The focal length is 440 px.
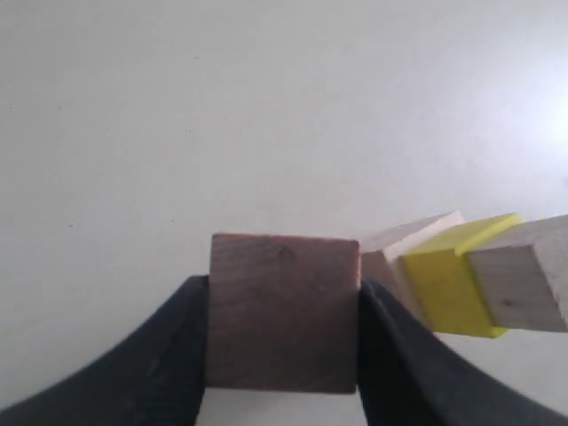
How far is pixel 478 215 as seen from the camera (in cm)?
44.8

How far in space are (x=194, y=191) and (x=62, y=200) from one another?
0.099 metres

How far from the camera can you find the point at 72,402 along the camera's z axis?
0.063 m

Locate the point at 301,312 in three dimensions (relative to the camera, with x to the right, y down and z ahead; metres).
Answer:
(0.004, 0.026, 0.095)

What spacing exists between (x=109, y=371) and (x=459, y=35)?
516 millimetres

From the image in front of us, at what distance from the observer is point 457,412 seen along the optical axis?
0.204ft

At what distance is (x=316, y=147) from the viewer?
1.338 ft

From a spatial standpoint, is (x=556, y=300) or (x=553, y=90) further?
(x=553, y=90)

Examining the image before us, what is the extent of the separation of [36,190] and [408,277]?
11.14 inches

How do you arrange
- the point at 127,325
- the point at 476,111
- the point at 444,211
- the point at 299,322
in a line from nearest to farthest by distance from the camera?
1. the point at 299,322
2. the point at 127,325
3. the point at 444,211
4. the point at 476,111

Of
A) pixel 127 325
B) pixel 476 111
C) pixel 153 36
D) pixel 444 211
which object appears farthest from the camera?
pixel 476 111

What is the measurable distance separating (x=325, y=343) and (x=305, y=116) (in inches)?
13.50

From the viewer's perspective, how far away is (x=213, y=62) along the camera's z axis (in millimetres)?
394

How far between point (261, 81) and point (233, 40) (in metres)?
0.045

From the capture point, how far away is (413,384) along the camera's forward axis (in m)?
0.072

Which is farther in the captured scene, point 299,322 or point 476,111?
point 476,111

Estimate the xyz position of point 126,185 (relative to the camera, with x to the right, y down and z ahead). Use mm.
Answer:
(-124, -6, 350)

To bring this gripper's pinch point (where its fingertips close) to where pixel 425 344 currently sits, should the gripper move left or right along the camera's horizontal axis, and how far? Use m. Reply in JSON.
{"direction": "right", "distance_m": 0.025}

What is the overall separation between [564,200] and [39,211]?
0.517 meters

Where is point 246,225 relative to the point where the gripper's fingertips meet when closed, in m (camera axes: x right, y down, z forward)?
(-0.033, -0.004, 0.253)

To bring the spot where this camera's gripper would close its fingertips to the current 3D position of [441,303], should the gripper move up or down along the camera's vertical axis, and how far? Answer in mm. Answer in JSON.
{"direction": "down", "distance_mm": 43}

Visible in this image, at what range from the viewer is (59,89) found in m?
0.350

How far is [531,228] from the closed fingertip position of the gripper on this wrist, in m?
0.211

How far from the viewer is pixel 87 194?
340 mm

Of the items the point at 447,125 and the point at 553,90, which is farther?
the point at 553,90

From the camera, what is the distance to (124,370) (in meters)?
0.072

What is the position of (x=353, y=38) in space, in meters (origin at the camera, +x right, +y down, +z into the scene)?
(0.072, -0.157, 0.445)
